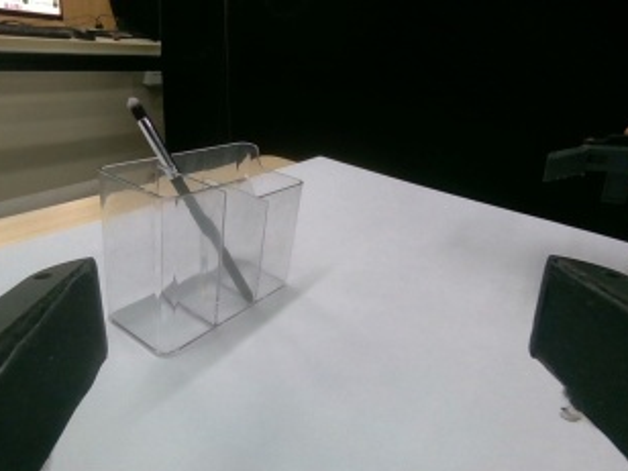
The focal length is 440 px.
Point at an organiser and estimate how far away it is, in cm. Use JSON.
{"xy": [192, 245], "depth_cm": 24.2}
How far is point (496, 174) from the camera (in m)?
1.134
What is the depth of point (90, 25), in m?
1.928
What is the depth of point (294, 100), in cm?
147.8
